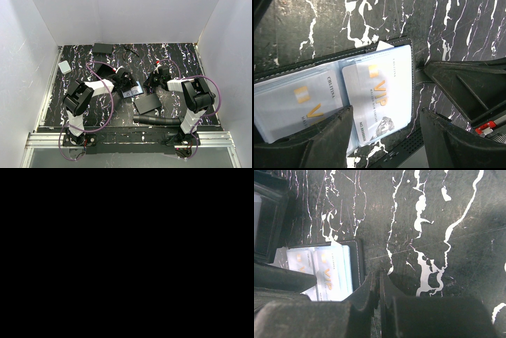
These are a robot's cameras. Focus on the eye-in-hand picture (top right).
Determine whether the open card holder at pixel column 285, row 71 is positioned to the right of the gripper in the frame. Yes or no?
No.

